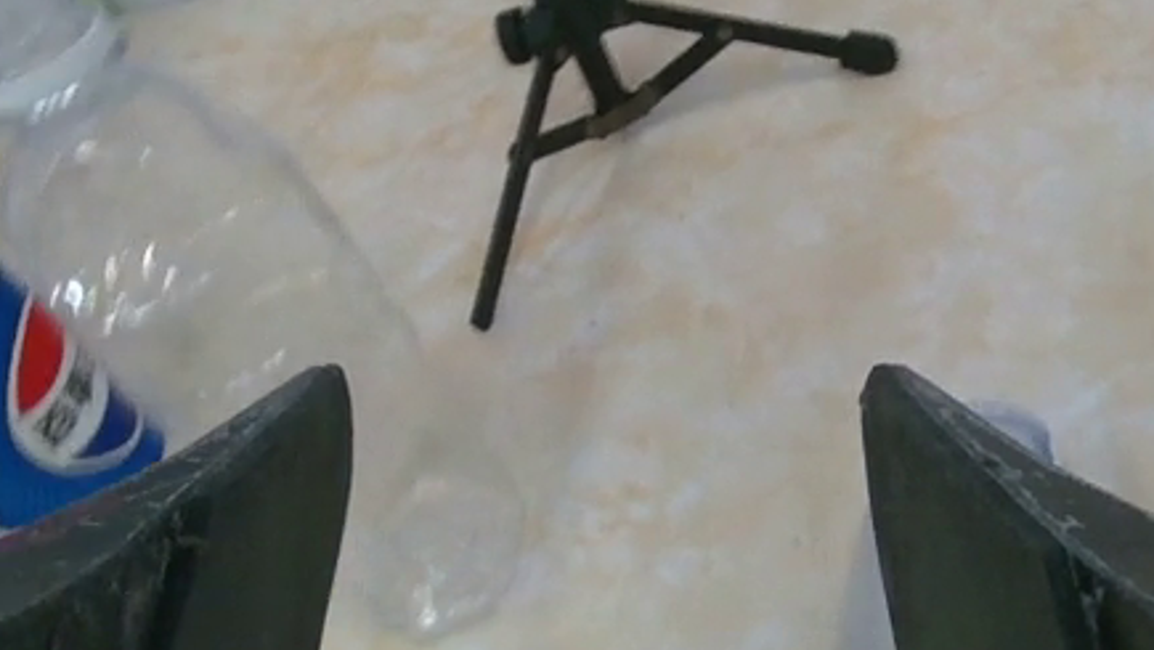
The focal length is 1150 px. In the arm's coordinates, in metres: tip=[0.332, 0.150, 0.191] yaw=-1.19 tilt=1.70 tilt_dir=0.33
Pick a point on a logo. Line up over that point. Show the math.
Logo: pixel (57, 386)
Spot straight below the gripper: below the image
Offset right in the image ≈ -0.176 m
Offset up in the image ≈ 0.099 m
Image right, in the arm's axes = (cos(yaw), sin(yaw)) = (cos(-1.19), sin(-1.19)) = (0.372, -0.928)
Image up, in the arm's axes = (-sin(yaw), cos(yaw)) = (0.928, 0.372)
Move = offset right × image right + offset up × image up = -0.176 × (0.372, -0.928) + 0.099 × (0.928, 0.372) = (0.026, 0.200) m
New position = tip + move = (0.332, 0.150) + (0.026, 0.200) = (0.358, 0.350) m
Distance to move = √(0.026² + 0.200²) = 0.202 m
Lined up before moving (within 0.02 m)? 0.202 ≥ 0.02, so no
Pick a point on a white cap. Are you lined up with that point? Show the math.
White cap: pixel (33, 35)
Spot straight below the gripper: below the image
Offset right in the image ≈ -0.100 m
Offset up in the image ≈ 0.085 m
Image right, in the arm's axes = (cos(yaw), sin(yaw)) = (cos(-1.19), sin(-1.19)) = (0.372, -0.928)
Image up, in the arm's axes = (-sin(yaw), cos(yaw)) = (0.928, 0.372)
Move = offset right × image right + offset up × image up = -0.100 × (0.372, -0.928) + 0.085 × (0.928, 0.372) = (0.042, 0.124) m
New position = tip + move = (0.332, 0.150) + (0.042, 0.124) = (0.374, 0.274) m
Distance to move = √(0.042² + 0.124²) = 0.131 m
Lined up (within 0.02 m)? 0.131 ≥ 0.02, so no
